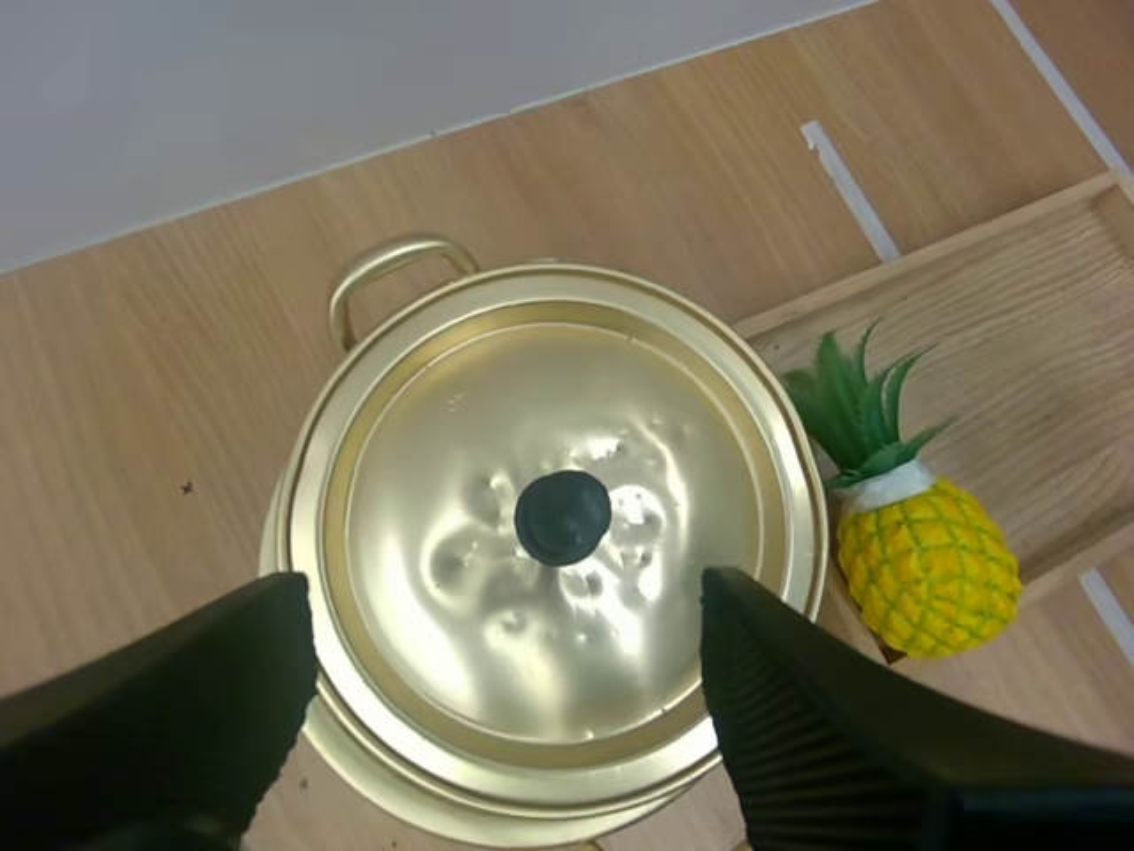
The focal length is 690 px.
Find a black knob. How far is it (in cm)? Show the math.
Pixel: (564, 506)
Edge pixels: (516, 530), (610, 506)
Size in pixels = √((610 - 516)² + (530 - 506)²) = 97 px
True size ≈ 2.8 cm
Distance from the camera = focal length × true size / size in pixels = 690 × 2.8 / 97 = 19.9 cm
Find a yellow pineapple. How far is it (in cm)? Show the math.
Pixel: (931, 568)
Edge pixels: (825, 337), (966, 649)
Size in pixels = √((966 - 825)² + (649 - 337)²) = 342 px
True size ≈ 12.3 cm
Distance from the camera = focal length × true size / size in pixels = 690 × 12.3 / 342 = 24.8 cm
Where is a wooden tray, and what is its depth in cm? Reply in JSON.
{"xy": [1021, 300], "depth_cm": 34.4}
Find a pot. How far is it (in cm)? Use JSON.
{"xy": [525, 465], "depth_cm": 22.0}
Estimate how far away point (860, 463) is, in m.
0.26
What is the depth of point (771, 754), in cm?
8.4
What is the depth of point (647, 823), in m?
0.27
